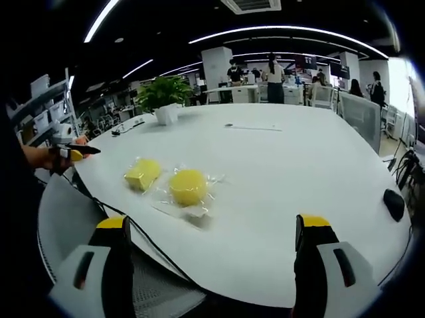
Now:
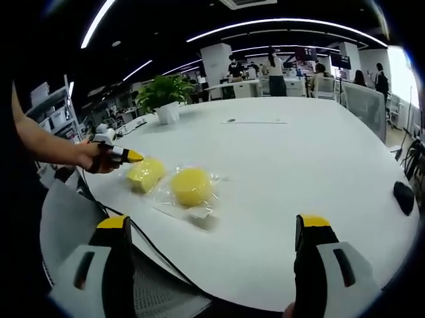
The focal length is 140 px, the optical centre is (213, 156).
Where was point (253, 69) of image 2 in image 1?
[252, 74]
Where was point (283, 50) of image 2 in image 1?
[284, 57]
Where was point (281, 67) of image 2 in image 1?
[281, 74]
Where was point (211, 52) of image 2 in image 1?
[212, 55]
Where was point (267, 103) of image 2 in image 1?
[265, 110]
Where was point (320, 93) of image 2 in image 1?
[317, 102]
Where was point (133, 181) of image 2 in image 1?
[131, 180]
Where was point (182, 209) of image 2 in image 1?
[179, 208]
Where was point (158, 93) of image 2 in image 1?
[158, 93]
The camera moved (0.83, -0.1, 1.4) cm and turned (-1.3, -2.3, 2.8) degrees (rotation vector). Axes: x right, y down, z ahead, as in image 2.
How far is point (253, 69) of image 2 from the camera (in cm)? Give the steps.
Match in image 1: (252, 74)
Lens distortion: too large to triangulate
Depth by eye ≈ 457.2 cm
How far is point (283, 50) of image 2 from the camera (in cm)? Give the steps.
Match in image 1: (284, 57)
Lens distortion: too large to triangulate
Depth by eye ≈ 428.6 cm
